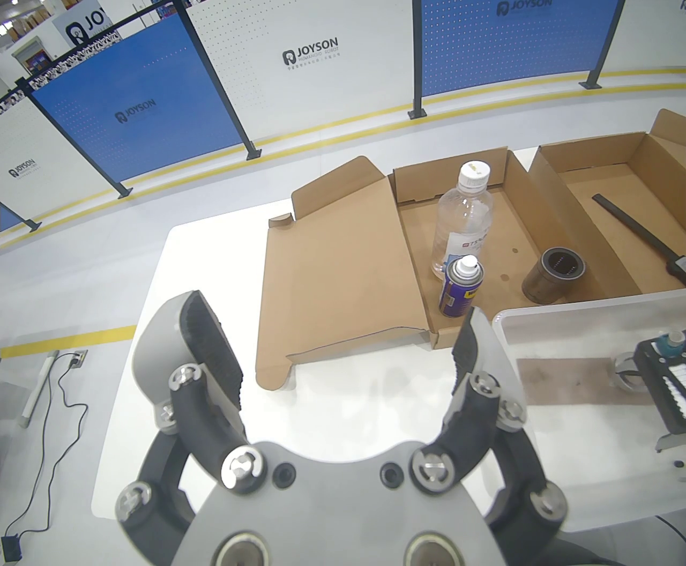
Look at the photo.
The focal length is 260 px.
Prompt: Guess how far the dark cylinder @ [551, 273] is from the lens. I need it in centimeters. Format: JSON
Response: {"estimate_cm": 31.0}

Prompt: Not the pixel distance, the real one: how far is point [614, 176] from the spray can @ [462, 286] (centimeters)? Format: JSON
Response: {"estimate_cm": 44.9}

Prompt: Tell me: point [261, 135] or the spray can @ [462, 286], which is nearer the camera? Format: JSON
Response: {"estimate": "spray can @ [462, 286]"}

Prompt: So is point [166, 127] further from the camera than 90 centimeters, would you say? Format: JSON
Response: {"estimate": true}

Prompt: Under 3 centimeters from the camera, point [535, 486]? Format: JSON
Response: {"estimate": false}

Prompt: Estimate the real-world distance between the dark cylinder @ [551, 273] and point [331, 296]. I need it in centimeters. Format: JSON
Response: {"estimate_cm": 29.4}

